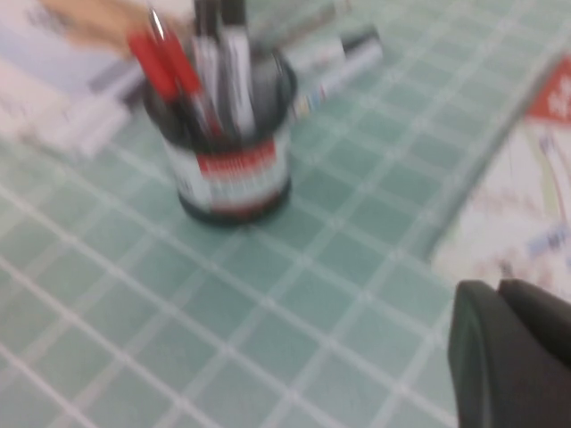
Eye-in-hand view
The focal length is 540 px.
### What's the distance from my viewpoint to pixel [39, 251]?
37.1 cm, roughly.

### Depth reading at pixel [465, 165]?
It's about 39.9 cm away.

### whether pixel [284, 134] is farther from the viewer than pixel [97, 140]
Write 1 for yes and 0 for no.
0

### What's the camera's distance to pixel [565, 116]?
That's 40.4 cm.

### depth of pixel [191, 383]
31.3 cm from the camera.

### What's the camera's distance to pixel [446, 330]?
Around 32.6 cm.

